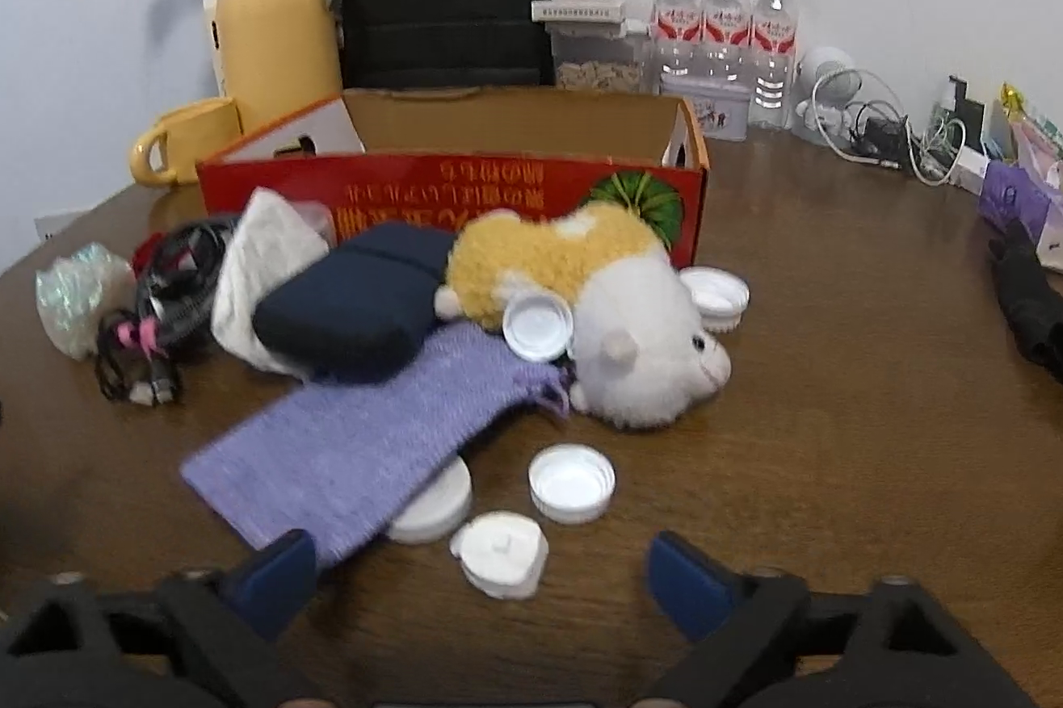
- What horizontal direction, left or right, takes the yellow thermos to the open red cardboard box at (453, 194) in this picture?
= right
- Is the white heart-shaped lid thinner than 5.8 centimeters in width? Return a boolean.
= True
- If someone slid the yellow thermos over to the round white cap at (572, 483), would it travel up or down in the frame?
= down
